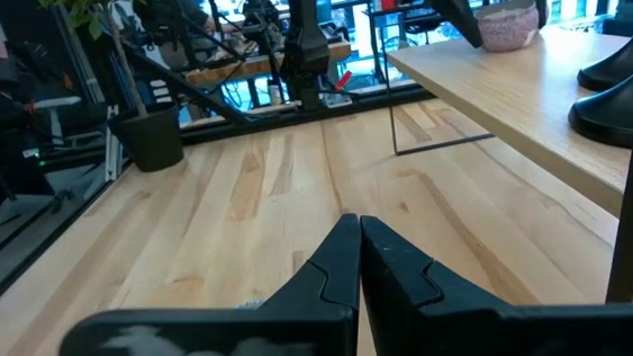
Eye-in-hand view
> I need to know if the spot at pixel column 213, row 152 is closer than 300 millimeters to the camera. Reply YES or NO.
NO
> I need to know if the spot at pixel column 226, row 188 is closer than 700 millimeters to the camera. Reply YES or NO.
YES
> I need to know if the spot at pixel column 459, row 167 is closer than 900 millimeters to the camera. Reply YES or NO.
YES
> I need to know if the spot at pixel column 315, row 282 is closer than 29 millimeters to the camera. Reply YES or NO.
NO
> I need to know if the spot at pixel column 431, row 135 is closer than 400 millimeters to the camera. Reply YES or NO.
NO
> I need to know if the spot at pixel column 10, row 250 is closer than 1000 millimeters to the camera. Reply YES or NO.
NO
